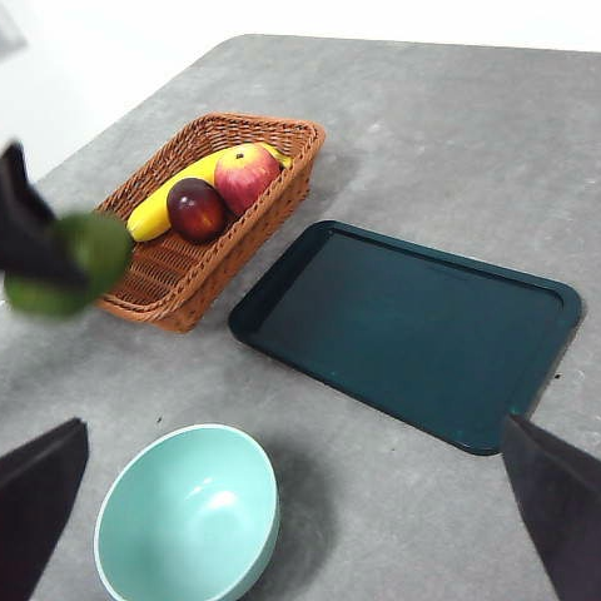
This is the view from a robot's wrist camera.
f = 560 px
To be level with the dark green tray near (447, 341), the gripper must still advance 302 millimeters.
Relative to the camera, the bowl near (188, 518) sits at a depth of 401 millimeters.
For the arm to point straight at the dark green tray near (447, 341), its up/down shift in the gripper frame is 122 millimeters down.
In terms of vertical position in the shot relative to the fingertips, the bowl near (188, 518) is further down.
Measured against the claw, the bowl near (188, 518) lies left.
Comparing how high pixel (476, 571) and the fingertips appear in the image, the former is lower.
